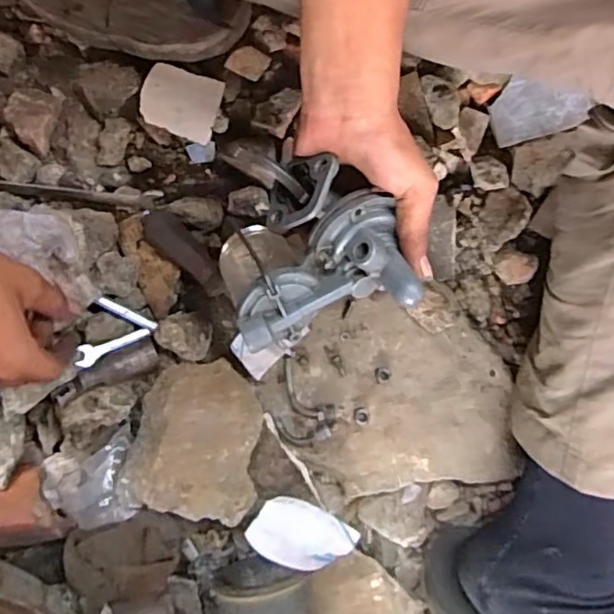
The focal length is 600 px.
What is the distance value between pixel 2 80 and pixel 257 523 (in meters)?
0.45

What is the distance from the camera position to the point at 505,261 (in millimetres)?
548

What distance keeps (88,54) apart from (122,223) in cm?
16.1

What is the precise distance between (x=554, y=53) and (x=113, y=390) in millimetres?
419

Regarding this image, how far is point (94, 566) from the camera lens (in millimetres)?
498

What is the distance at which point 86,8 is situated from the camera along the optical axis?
45.9 cm

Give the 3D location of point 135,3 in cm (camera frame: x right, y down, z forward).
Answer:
(-14.6, -25.8, 45.7)

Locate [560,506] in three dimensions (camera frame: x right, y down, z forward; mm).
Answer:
(185, 137, 489)

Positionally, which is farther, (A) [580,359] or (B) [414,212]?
(A) [580,359]

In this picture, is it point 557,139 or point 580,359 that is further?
point 557,139

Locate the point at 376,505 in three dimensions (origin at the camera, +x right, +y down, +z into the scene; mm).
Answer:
(57, 157, 557)

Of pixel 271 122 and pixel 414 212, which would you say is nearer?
pixel 414 212

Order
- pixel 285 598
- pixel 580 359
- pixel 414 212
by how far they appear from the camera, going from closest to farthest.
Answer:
pixel 414 212
pixel 580 359
pixel 285 598

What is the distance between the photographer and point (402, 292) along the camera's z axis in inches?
14.17

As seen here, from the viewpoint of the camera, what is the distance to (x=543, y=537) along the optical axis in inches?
19.72

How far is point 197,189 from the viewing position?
0.55 m

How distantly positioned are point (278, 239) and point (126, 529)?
10.29 inches

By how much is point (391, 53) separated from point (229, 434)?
33.3 centimetres

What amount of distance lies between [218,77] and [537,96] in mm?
303

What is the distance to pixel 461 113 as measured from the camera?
0.54 metres

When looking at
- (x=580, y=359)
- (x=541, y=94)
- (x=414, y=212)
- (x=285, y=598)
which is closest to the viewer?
(x=414, y=212)

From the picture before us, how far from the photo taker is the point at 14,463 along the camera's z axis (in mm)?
505

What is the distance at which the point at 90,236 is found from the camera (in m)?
0.52
